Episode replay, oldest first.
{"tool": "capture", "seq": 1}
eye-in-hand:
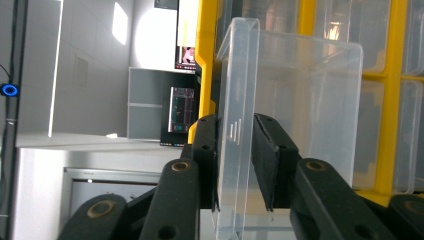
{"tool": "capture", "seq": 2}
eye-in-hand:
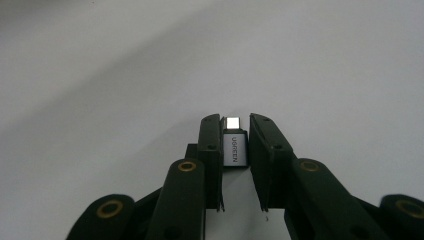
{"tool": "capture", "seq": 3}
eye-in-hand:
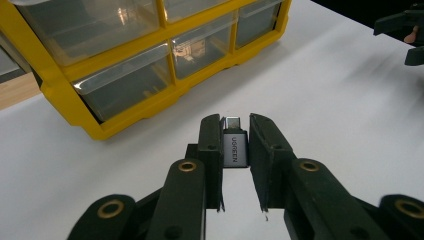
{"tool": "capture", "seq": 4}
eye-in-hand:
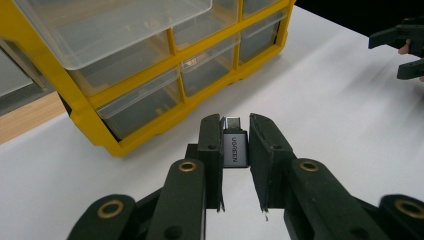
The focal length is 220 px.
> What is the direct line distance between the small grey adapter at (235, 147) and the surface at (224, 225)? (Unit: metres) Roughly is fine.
0.2 meters
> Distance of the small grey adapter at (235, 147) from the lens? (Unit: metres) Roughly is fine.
0.1 meters
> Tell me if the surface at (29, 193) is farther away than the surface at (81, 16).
Yes
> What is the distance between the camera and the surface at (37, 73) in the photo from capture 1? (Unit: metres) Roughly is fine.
2.2 meters
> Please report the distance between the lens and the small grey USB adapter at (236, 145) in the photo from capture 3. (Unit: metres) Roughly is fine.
0.1 meters
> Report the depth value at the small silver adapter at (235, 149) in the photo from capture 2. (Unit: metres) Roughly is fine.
0.1 meters
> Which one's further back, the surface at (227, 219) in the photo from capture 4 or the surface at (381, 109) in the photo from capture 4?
The surface at (381, 109) in the photo from capture 4
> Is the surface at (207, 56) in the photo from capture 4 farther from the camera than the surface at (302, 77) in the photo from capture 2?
Yes
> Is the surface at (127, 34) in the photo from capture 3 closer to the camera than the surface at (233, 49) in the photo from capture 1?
No
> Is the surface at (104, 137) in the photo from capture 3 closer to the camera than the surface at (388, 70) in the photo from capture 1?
No
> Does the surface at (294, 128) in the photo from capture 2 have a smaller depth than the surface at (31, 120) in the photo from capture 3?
Yes
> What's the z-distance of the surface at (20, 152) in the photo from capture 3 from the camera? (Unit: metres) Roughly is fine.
0.3 meters
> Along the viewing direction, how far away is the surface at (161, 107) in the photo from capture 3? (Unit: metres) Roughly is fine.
0.3 meters
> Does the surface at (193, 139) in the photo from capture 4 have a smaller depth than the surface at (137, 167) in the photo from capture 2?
No
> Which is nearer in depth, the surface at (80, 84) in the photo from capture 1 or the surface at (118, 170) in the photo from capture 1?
The surface at (118, 170) in the photo from capture 1
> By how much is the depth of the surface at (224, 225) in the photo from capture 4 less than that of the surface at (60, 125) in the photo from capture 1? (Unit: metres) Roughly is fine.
2.2 meters
